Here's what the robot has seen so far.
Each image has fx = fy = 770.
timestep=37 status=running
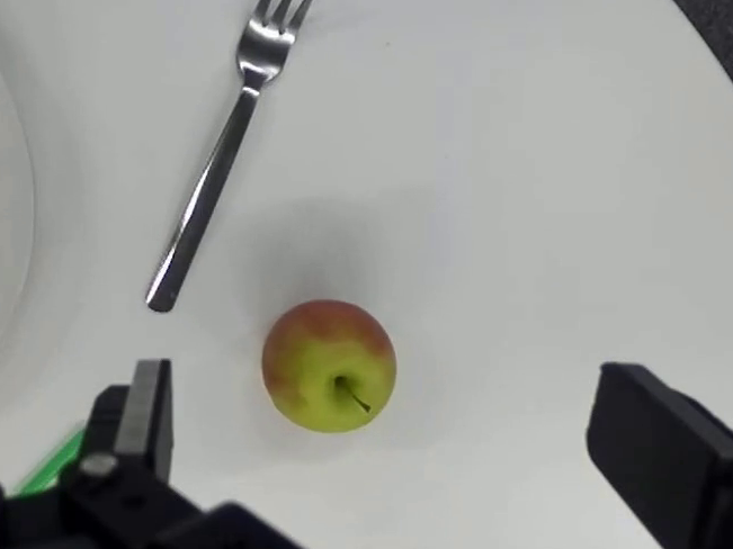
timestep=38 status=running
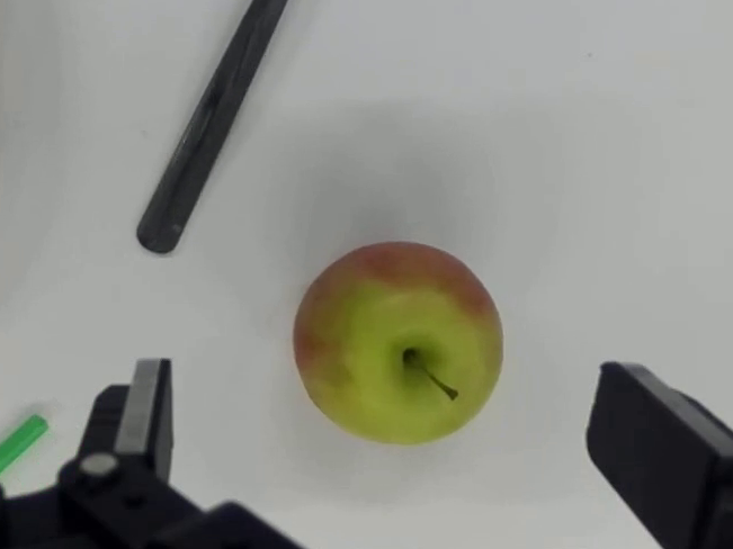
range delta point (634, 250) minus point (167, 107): 4.6 cm.
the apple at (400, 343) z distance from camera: 24.1 cm.
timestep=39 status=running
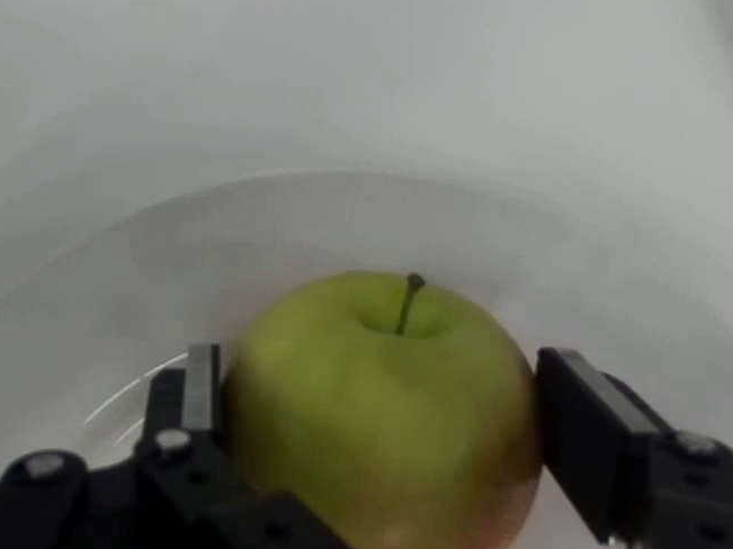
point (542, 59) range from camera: 22.5 cm.
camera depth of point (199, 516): 9.5 cm.
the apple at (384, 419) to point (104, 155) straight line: 12.1 cm.
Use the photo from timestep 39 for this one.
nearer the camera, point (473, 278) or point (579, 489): Point (579, 489).
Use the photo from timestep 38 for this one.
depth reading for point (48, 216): 26.9 cm.
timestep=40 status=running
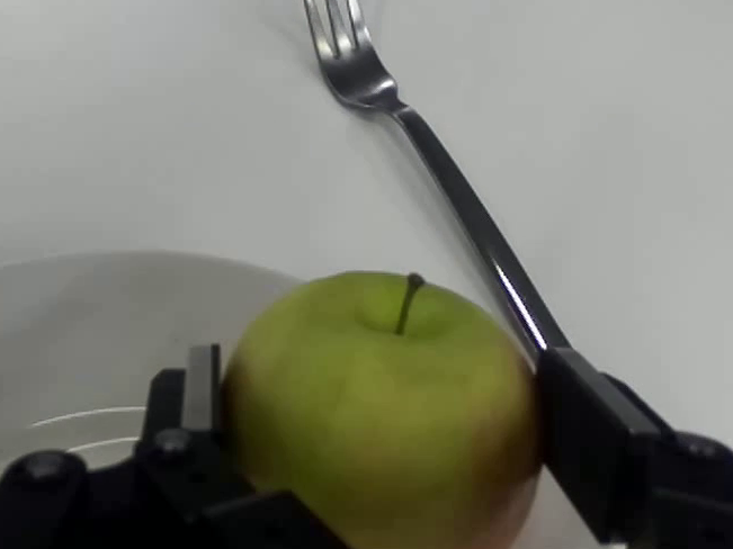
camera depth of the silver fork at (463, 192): 27.2 cm.
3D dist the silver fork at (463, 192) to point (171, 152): 9.9 cm.
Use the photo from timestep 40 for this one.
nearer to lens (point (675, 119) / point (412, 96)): Point (412, 96).
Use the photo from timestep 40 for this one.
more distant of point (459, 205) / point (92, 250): Point (459, 205).
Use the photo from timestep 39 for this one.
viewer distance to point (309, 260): 19.5 cm.
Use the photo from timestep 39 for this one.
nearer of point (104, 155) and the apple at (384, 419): The apple at (384, 419).
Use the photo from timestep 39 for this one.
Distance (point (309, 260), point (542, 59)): 8.8 cm.
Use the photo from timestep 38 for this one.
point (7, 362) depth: 27.4 cm.
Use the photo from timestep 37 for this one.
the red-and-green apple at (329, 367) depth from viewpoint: 37.0 cm.
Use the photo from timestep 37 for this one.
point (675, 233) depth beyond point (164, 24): 12.9 cm.
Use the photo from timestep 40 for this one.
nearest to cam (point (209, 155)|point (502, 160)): Point (209, 155).
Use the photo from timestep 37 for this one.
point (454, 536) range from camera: 50.6 cm.
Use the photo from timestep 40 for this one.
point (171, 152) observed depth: 24.6 cm.
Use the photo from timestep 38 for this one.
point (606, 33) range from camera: 30.2 cm.
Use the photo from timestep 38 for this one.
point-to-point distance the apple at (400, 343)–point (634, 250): 12.3 cm.
